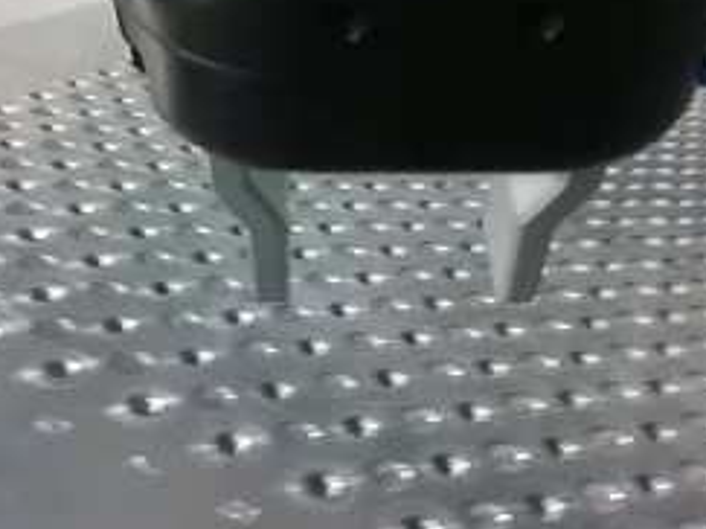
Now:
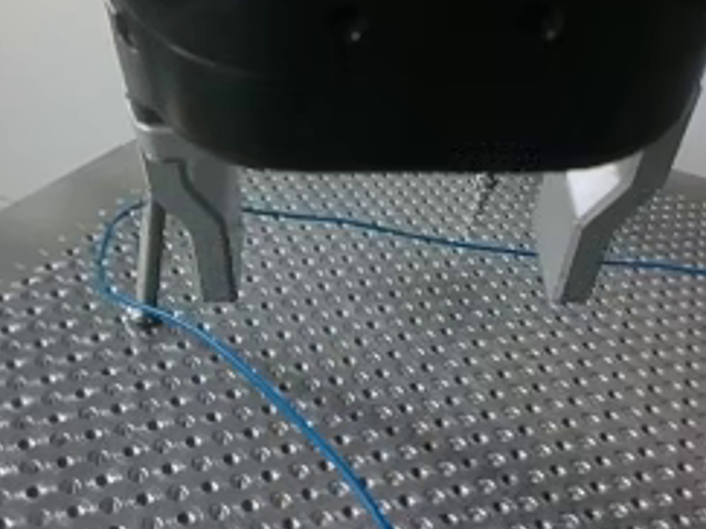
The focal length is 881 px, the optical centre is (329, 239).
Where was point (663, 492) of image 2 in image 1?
out of view
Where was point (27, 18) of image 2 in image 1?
out of view
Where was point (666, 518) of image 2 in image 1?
out of view
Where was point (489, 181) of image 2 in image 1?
hidden
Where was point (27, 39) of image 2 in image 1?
out of view
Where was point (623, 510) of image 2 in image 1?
out of view
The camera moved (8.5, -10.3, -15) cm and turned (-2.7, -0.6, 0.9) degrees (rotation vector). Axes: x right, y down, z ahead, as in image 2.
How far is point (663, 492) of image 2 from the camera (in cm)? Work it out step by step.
In image 1: out of view, so can't triangulate
Depth by eye ≈ 43.6 cm
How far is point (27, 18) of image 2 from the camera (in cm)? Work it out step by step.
In image 1: out of view, so can't triangulate
Depth by eye ≈ 159.7 cm
